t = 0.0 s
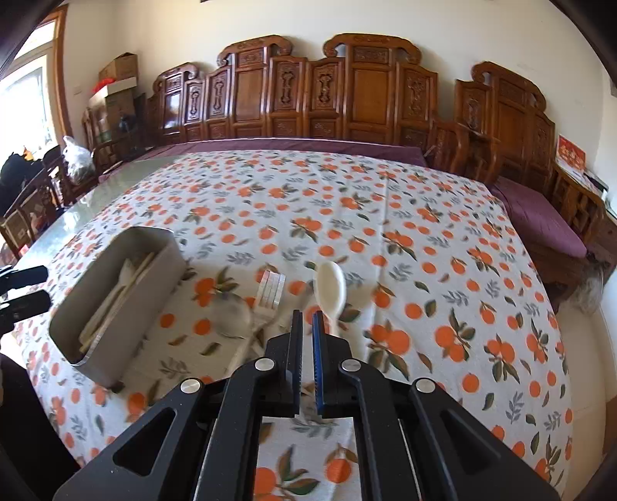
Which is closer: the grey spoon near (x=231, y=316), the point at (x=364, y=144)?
The grey spoon near (x=231, y=316)
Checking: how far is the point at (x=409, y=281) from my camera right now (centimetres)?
Approximately 26.8 cm
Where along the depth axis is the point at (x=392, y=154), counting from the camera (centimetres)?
Approximately 94.8 cm
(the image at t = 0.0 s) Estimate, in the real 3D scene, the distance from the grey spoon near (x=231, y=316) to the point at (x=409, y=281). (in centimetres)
Approximately 20.8 cm
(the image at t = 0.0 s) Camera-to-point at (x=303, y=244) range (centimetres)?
Approximately 32.3 cm
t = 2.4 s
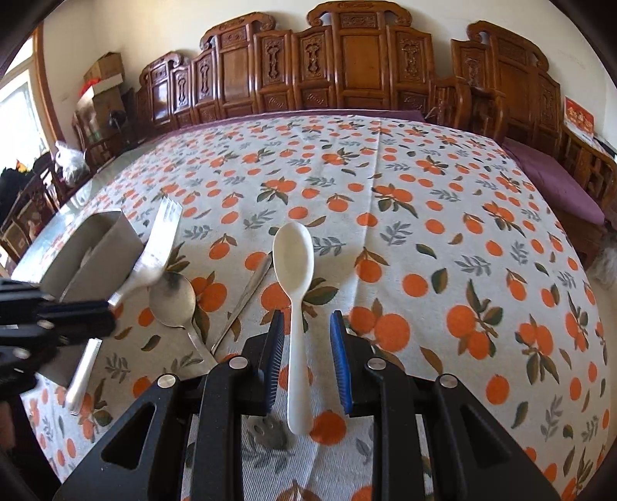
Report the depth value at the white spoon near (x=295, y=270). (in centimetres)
Approximately 17.8 cm
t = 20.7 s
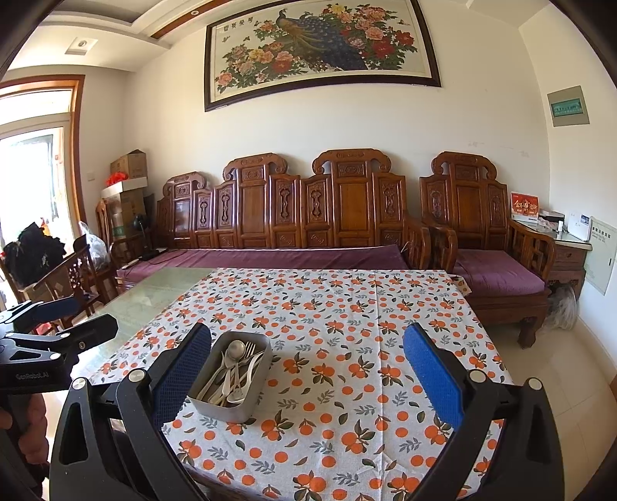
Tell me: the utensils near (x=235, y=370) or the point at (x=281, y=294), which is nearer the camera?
The utensils near (x=235, y=370)
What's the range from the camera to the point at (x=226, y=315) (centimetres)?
Approximately 68.1 cm
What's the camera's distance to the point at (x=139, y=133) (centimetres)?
Approximately 176.1 cm
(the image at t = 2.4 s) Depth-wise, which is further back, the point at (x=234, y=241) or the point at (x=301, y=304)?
The point at (x=234, y=241)
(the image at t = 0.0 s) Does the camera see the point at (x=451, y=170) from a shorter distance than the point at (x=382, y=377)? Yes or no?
No
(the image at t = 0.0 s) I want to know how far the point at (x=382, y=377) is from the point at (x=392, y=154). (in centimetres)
Approximately 108.0 cm
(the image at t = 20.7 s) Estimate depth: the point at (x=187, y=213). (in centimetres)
Approximately 183.5 cm
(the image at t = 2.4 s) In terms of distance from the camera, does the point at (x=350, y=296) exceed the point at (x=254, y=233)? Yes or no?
No
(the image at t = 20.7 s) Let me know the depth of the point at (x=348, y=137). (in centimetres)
Approximately 144.5 cm
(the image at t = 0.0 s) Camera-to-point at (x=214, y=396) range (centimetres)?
Approximately 6.9 cm
